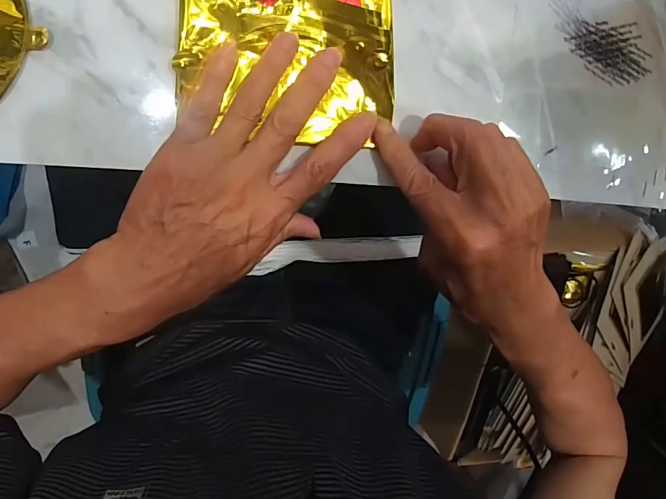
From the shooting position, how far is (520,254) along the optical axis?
0.25 meters

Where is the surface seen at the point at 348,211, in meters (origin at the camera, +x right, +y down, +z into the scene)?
(0.019, -0.046, 0.553)

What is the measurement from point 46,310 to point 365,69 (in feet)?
0.80

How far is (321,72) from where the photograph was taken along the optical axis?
247 mm

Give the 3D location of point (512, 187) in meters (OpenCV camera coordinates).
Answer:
(0.105, -0.031, 0.240)

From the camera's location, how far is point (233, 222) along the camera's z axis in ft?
0.79

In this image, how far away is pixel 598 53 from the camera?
0.991 feet

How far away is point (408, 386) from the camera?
0.69 m

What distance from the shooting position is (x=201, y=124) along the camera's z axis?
231 mm

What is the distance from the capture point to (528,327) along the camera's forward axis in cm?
28.4

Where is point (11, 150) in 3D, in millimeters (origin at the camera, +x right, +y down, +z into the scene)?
(-200, -60, 221)

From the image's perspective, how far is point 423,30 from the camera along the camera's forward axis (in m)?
0.26

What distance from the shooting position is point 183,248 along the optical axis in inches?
9.23
